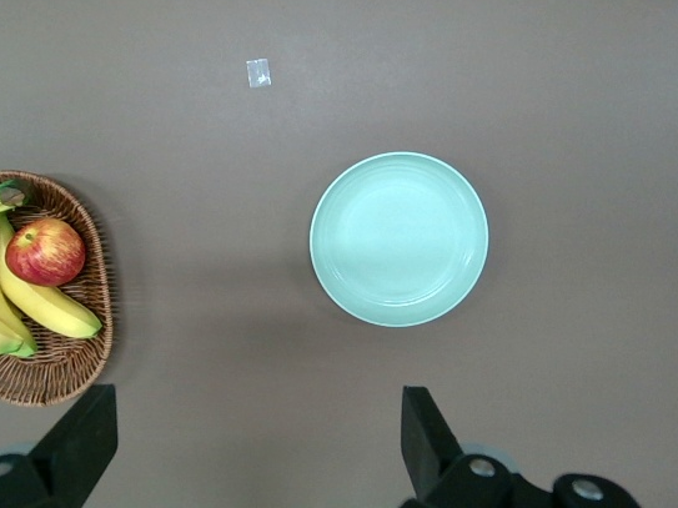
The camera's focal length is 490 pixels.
[request] Which gripper side, right or left, should face the red apple for a sideways push, as the camera sees it?
[A] left
[B] right
[reply] [A]
[request] If this image is rotated 90 degrees clockwise, would the red apple end up below or above the gripper?
[A] above
[B] below
[reply] [A]
